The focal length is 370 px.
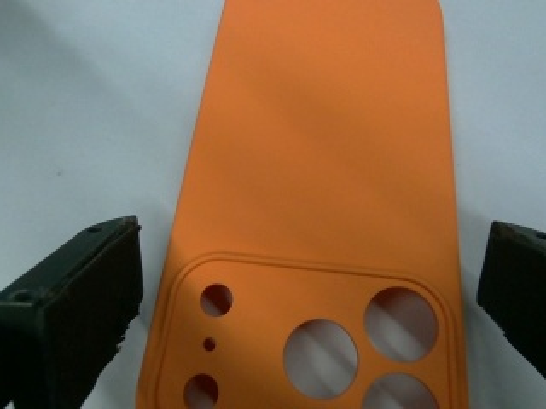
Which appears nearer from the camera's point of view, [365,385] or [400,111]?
[365,385]

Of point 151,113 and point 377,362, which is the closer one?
point 377,362

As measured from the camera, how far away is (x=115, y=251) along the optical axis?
0.073 metres

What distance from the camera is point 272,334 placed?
0.277ft

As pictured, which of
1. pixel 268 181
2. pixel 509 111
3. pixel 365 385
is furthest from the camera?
pixel 509 111

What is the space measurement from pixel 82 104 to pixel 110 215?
0.044 m

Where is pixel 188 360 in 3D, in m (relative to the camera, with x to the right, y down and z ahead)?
(-0.019, 0.035, 0.083)

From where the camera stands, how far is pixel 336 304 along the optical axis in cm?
8.7

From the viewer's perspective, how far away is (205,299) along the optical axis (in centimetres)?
8.9

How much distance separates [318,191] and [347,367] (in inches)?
1.73

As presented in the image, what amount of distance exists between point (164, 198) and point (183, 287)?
0.114 ft

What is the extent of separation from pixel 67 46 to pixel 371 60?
0.110m

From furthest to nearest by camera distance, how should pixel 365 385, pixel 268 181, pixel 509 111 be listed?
1. pixel 509 111
2. pixel 268 181
3. pixel 365 385

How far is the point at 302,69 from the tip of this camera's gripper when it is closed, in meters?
0.049

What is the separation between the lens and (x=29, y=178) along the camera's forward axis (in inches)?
4.59

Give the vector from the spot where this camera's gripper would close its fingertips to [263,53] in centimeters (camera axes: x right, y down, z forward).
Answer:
(-1.2, -5.5, 0.6)

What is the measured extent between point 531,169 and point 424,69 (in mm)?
46

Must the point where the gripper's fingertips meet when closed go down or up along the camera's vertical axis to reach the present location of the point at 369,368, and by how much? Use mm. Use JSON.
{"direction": "down", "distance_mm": 30}

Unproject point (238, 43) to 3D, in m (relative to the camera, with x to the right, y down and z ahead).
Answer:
(-0.011, -0.053, 0.121)

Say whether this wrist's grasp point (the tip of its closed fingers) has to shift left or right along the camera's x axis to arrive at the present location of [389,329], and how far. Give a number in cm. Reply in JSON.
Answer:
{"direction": "right", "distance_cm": 2.1}

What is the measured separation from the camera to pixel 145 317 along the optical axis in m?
0.099

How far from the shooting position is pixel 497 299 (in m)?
0.079

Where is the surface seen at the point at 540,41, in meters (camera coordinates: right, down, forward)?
(0.098, -0.060, 0.134)

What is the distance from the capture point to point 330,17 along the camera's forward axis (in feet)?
0.407

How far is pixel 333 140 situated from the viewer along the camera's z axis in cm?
10.6

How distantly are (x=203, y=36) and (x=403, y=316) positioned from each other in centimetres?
11.7

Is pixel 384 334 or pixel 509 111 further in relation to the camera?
pixel 509 111
